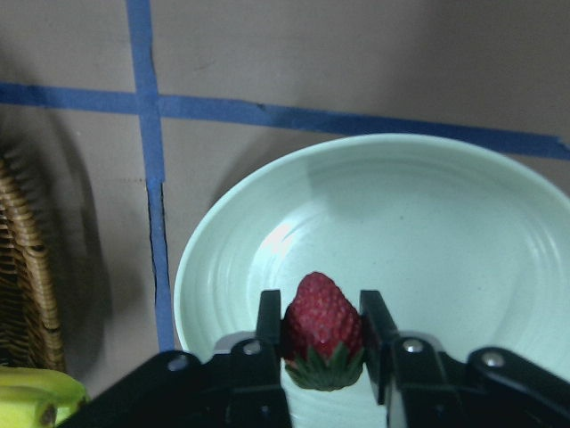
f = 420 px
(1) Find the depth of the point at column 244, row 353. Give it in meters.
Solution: 0.107 m
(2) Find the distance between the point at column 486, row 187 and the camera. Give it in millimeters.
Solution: 168 mm
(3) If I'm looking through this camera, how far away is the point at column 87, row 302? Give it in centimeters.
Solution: 24.1 cm
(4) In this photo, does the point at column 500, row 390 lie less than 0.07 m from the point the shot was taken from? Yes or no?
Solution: no
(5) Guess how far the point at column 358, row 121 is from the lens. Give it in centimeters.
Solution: 17.5 cm
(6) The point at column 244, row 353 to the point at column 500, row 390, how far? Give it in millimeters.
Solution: 62 mm
